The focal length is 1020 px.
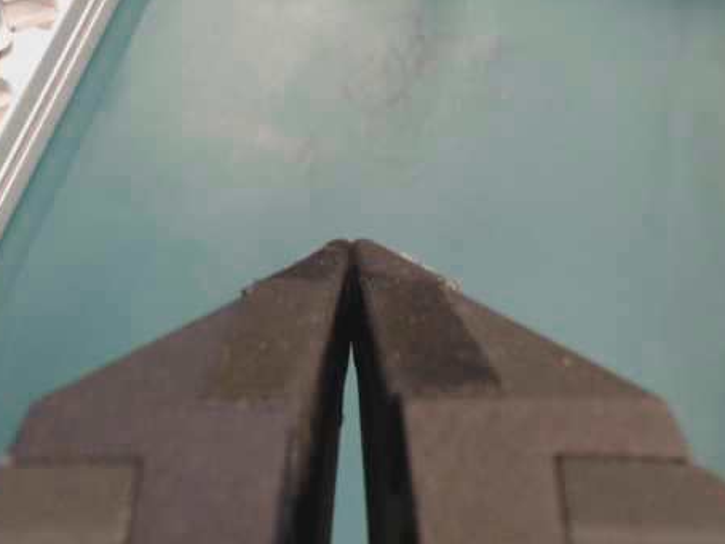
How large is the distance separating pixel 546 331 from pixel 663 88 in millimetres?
96

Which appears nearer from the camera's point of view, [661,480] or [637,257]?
[661,480]

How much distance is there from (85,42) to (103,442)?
9.33 inches

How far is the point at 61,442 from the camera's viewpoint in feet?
0.266

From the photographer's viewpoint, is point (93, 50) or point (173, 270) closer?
point (173, 270)

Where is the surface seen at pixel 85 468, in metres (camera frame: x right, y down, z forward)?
(-0.021, 0.015, 0.077)

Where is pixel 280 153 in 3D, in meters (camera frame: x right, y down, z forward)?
(-0.024, -0.034, 0.294)

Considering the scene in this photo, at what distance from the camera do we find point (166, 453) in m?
0.078

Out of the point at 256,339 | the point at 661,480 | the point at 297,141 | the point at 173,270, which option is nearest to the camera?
the point at 661,480

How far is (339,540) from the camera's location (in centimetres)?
24.3

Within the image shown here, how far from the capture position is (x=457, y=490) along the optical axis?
0.252ft

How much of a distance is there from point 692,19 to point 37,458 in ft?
0.999

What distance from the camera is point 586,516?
0.244 feet

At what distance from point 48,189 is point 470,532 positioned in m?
0.233

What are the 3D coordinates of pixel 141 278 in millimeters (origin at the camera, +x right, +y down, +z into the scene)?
(-59, 2, 271)

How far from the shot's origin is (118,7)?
0.315 meters

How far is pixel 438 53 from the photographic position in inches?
12.51

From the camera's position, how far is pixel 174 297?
0.884ft

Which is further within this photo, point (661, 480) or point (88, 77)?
point (88, 77)

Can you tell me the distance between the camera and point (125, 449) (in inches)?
3.13

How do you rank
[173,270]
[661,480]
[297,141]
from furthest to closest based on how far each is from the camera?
[297,141] > [173,270] > [661,480]

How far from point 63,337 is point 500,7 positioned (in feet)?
0.572
